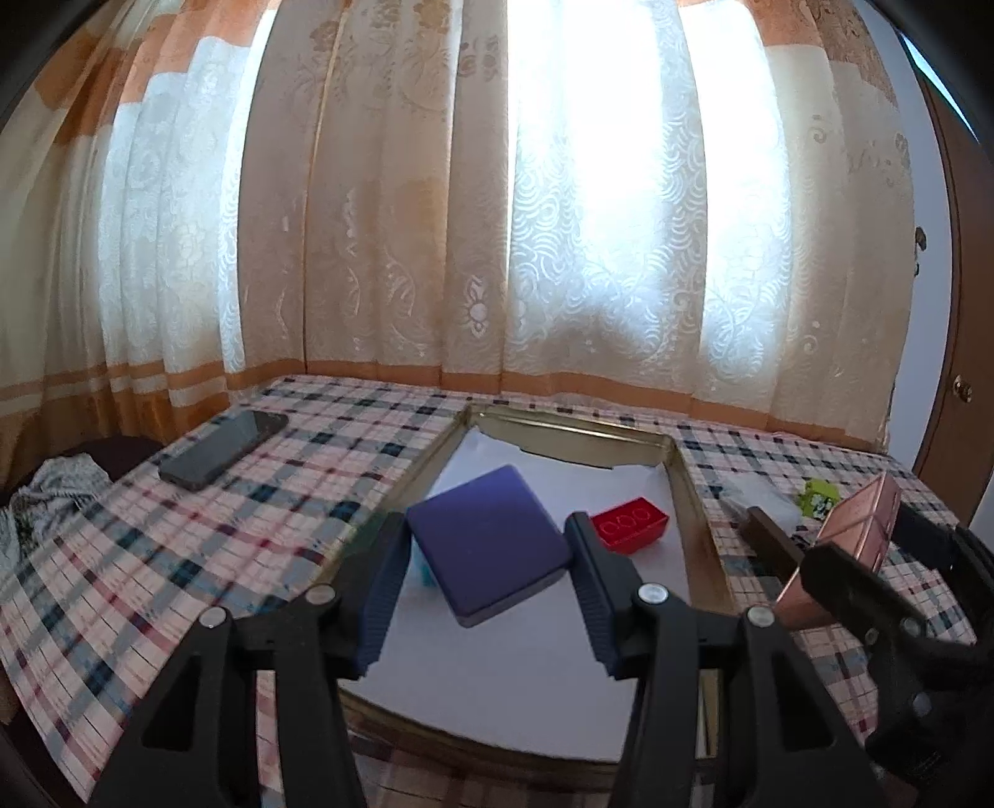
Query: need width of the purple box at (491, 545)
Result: It measures about 0.037 m.
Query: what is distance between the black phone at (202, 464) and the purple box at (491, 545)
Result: Looks like 0.337 m.
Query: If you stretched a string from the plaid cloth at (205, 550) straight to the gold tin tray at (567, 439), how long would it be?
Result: That's roughly 0.324 m.
